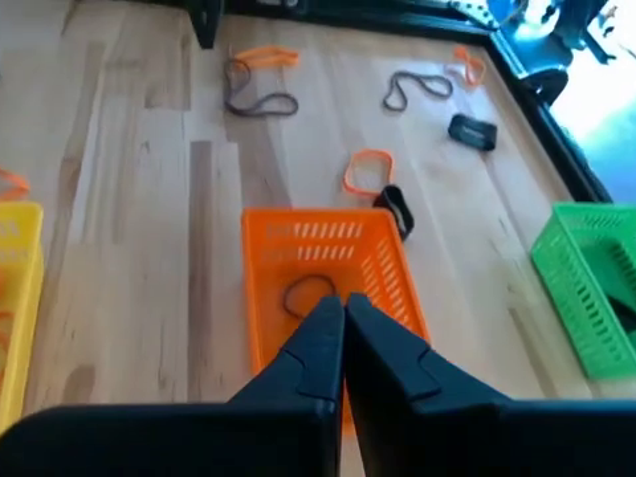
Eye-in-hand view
The spot at pixel (600, 131) and the spot at pixel (465, 150): which of them is farther from the lens?
Answer: spot at pixel (600, 131)
How much distance separates the camera from the spot at pixel (526, 133) in millimeters? Digits only.
Answer: 527
depth of the spot at pixel (31, 141)
Give it in millimeters. Digits only.
Answer: 352
Find the depth of the spot at pixel (163, 96). Give it in millimeters. Digits only.
Answer: 418
Can you estimate how far the spot at pixel (480, 363) is from the spot at pixel (163, 96) in millimeters? Digits only.
Answer: 374
Please verify whether the lens is less than 560 millimetres from the spot at pixel (480, 363). (Y/N)
Answer: Y
I want to know how far the spot at pixel (220, 308) is from the camera. Give it in millimeters. Digits only.
Answer: 311
So how far is the spot at pixel (220, 308) from the spot at pixel (465, 150) in millimeters? Digits only.
Answer: 325
